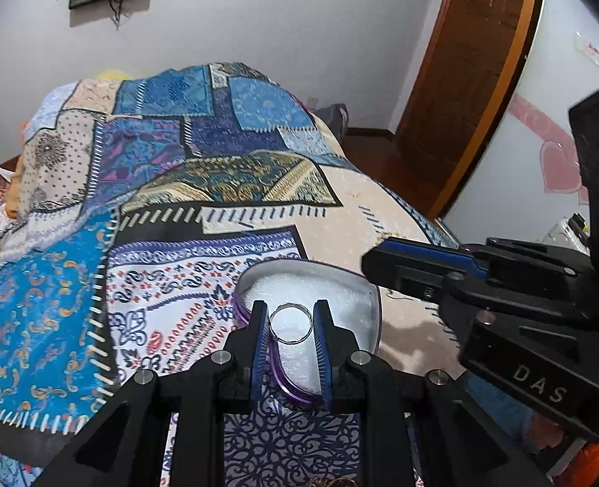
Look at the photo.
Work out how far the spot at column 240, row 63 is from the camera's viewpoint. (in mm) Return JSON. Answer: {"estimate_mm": 599}
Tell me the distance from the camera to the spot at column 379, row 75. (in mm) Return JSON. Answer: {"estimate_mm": 1534}
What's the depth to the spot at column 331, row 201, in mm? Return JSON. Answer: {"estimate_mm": 293}
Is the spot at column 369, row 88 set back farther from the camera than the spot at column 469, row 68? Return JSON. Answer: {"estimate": true}
